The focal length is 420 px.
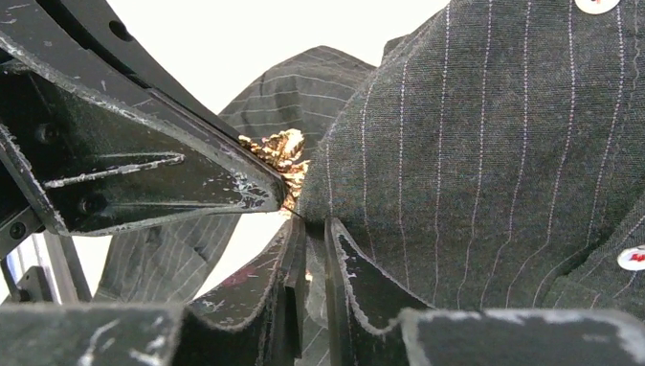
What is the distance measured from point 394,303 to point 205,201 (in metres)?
0.093

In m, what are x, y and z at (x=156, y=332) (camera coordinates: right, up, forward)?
(-0.013, -0.012, 0.033)

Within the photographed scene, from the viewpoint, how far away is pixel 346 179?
137 millimetres

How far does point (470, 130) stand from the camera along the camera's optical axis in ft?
0.401

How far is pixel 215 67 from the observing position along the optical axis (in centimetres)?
42.6

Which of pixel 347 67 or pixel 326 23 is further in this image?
pixel 326 23

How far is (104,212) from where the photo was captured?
150 mm

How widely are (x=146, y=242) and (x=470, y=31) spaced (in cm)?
35.5

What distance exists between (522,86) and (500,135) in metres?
0.015

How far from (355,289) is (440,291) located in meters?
0.081

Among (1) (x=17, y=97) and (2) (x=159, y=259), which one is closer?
(1) (x=17, y=97)

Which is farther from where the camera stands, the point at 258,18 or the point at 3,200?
the point at 258,18

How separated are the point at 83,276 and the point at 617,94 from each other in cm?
48.8

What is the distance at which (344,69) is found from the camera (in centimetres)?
30.5

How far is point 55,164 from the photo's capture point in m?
0.138

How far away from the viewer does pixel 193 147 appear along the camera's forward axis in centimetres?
13.1

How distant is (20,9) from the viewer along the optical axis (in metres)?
0.101

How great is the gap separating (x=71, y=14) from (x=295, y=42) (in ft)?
0.924

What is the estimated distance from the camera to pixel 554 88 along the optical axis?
0.114m

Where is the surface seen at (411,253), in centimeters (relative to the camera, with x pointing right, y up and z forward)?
(3.1, -2.4, 14.4)

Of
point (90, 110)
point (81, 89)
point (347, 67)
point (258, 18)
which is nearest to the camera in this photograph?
point (81, 89)

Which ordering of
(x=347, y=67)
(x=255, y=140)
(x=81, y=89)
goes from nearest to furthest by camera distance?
1. (x=81, y=89)
2. (x=347, y=67)
3. (x=255, y=140)

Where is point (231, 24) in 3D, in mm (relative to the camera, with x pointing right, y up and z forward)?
(-97, 169, 436)
